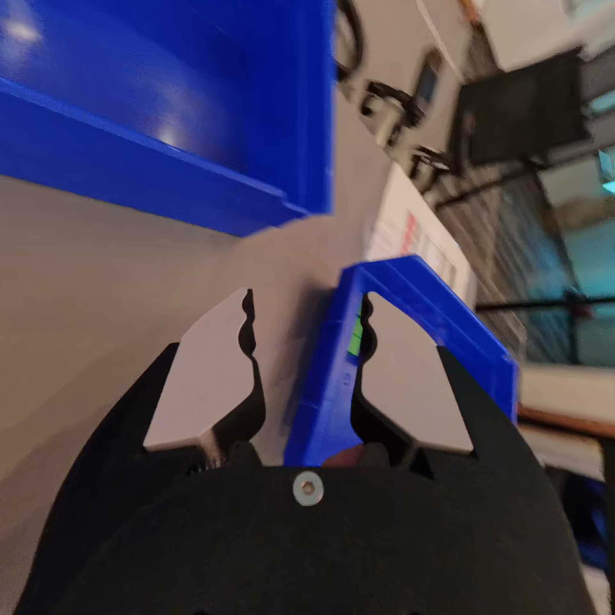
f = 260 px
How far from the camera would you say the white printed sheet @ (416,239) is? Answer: Around 0.423 m.
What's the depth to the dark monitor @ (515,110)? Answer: Around 0.800 m.
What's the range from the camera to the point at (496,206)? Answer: Around 3.226 m.
